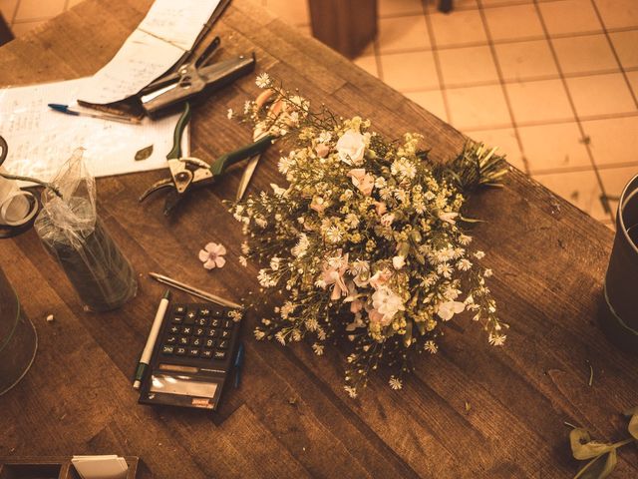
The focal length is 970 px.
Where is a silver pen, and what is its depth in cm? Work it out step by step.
Location: (193, 290)
Endpoints: (149, 273), (240, 307)
Span in the image = √((240 − 149)² + (307 − 273)²) = 97 px
True span ≈ 13.3 cm
Depth = focal length × true span ÷ span in the image = 970 × 13.3 ÷ 97 = 133.0 cm
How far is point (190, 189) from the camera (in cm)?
139.9
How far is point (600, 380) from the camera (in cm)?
122.2
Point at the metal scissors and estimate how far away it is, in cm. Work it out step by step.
Location: (197, 167)
Endpoints: (140, 197), (271, 135)
Span in the image = √((271 − 140)² + (197 − 135)²) = 145 px
True span ≈ 20.9 cm
Depth = focal length × true span ÷ span in the image = 970 × 20.9 ÷ 145 = 139.8 cm
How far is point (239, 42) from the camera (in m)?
1.561
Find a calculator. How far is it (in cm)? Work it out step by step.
Location: (192, 356)
Endpoints: (165, 403), (220, 306)
Span in the image = √((220 − 165)² + (403 − 306)²) = 112 px
True span ≈ 14.3 cm
Depth = focal length × true span ÷ span in the image = 970 × 14.3 ÷ 112 = 123.8 cm
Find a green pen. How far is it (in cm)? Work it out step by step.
Location: (152, 340)
Endpoints: (135, 388), (167, 289)
Span in the image = √((167 − 135)² + (388 − 289)²) = 104 px
True span ≈ 13.5 cm
Depth = focal length × true span ÷ span in the image = 970 × 13.5 ÷ 104 = 125.9 cm
